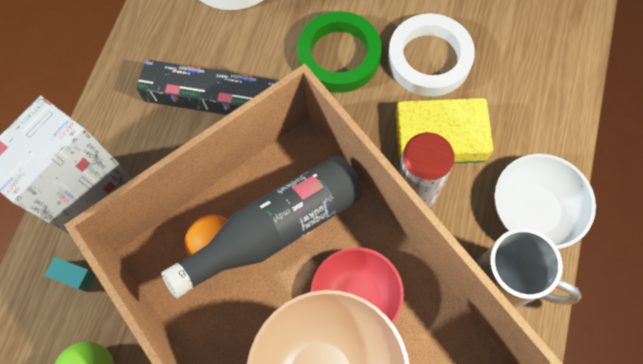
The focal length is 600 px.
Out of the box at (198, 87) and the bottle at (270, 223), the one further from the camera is the box.
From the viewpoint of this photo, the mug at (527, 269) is sixty-eight centimetres away.
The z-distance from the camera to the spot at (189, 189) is seventy-one centimetres.
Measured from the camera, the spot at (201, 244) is sixty-five centimetres away.
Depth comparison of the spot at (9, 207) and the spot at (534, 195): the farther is the spot at (9, 207).
